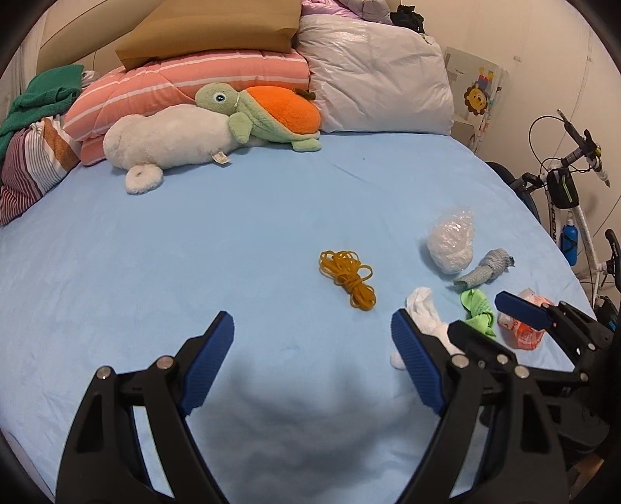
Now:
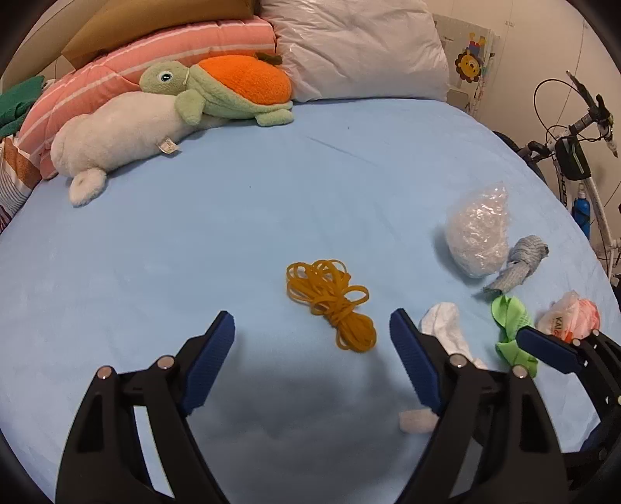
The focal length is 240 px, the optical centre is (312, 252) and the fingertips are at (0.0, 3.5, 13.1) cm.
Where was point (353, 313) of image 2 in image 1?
[362, 283]
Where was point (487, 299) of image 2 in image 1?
[458, 291]
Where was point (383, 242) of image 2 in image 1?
[383, 244]
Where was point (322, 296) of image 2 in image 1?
[342, 271]
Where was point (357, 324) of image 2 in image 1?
[364, 289]
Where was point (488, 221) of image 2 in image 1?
[456, 233]
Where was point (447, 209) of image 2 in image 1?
[429, 224]
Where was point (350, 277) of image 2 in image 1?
[360, 262]
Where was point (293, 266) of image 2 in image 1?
[324, 253]
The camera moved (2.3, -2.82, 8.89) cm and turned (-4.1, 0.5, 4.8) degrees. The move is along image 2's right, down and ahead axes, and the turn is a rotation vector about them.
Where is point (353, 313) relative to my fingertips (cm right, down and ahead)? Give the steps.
Same point in image 1: (362, 283)
Lens distortion: small
Corrected for the turn = (362, 283) rotated by (4.1, -0.5, -4.8) degrees = (361, 261)
Shift in y = 261 − 313 = -52 px
Pixels from centre = 261 − 252 = 9 px
Depth = (focal length × move down − pixels from centre × move ahead) / shift = (240 × (-2.82) − 9 × 8.89) / (-52) = (-676.8 − 80.01) / (-52) = -756.81 / (-52) = 14.6 cm
Right of the camera = (x − centre x) × depth / focal length = (353 − 312) × 14.6 / 240 = 2.5 cm
Down from the camera = (y − centre y) × depth / focal length = (313 − 252) × 14.6 / 240 = 3.7 cm
Offset = (right, down, depth) − fingertips = (2.5, 3.7, 14.6) − (0.0, 3.5, 13.1) = (2.5, 0.2, 1.5) cm
Between the fingers? maybe
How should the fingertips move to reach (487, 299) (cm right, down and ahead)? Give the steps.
Same point in image 1: (458, 291)
Lens distortion: too large to triangulate
Estimated depth ≈ 16.7 cm
Right of the camera ≈ 15.5 cm
Down from the camera ≈ 4.2 cm
Offset = (right, down, depth) − fingertips = (15.5, 4.2, 16.7) − (0.0, 3.5, 13.1) = (15.5, 0.7, 3.6) cm
Between the fingers? no
